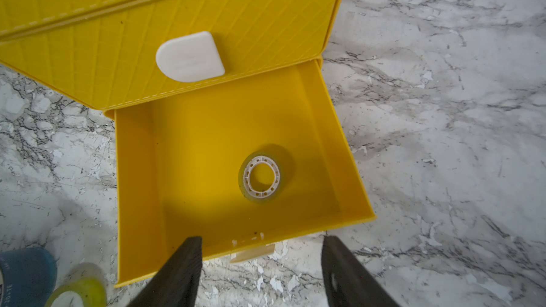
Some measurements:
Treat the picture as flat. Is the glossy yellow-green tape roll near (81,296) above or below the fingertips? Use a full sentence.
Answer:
The glossy yellow-green tape roll near (81,296) appears below the fingertips in the picture.
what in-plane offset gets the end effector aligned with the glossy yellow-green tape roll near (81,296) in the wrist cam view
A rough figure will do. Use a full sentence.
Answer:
To face the glossy yellow-green tape roll near (81,296) head-on, the hand should translate 157 mm left and 115 mm down.
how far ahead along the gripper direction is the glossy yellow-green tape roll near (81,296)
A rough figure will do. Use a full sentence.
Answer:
Measured along the approach axis, the fingertips are short of the glossy yellow-green tape roll near (81,296) by 39 mm.
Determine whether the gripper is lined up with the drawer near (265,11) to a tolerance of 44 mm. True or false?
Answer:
False
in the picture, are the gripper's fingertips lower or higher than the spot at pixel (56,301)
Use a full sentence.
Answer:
The gripper's fingertips are higher in the picture.
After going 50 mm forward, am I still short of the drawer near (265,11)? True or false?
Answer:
True
